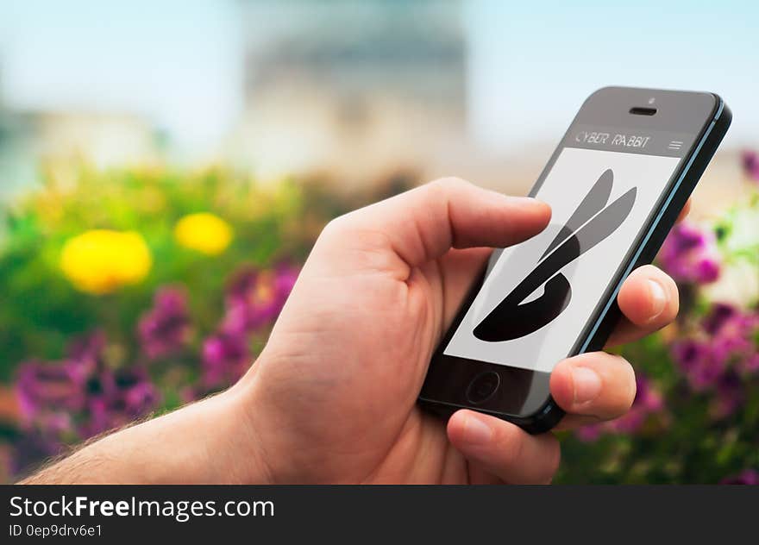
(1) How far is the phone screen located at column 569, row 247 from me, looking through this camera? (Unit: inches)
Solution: 16.2 inches or so.
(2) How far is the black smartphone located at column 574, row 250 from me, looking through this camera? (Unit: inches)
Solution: 16.1 inches or so.
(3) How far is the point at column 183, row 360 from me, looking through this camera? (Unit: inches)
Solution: 21.1 inches or so.
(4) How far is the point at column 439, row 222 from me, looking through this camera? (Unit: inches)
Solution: 15.9 inches or so.
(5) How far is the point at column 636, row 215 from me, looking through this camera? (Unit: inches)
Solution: 15.9 inches or so.
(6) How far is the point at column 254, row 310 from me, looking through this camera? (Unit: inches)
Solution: 19.9 inches or so.
